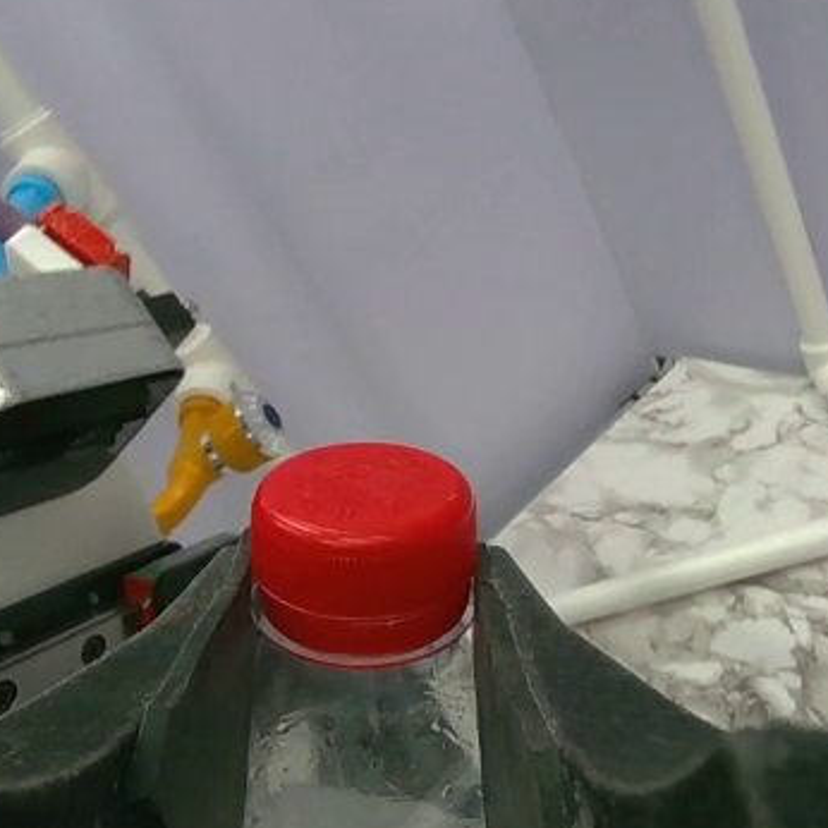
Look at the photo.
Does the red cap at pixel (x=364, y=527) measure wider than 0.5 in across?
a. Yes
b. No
a
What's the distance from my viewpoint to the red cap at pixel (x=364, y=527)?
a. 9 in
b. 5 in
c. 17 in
b
